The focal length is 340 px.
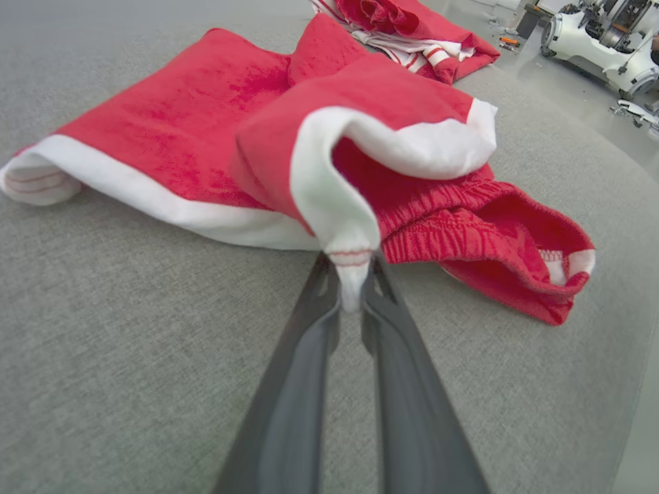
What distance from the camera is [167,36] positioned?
26.0cm

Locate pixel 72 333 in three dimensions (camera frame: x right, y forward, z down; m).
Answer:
(-0.085, 0.111, 0.028)

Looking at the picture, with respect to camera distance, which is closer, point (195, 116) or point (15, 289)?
point (15, 289)

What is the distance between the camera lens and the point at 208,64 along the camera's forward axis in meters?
0.182

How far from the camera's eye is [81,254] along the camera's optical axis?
0.128 meters

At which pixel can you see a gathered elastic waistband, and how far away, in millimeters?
(452, 226), 138 millimeters

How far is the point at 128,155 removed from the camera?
0.128m

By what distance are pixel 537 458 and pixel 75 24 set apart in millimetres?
401

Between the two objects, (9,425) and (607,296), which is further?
(607,296)

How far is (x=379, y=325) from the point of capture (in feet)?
0.244

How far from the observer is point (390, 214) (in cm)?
13.0

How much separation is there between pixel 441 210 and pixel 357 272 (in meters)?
0.074

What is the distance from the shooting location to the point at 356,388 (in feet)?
0.424

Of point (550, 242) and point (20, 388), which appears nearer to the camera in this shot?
point (20, 388)

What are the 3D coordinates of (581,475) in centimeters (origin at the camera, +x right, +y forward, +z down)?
(11.4, 14.5, 10.4)

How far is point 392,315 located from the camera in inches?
2.96

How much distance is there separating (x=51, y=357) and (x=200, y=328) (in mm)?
44
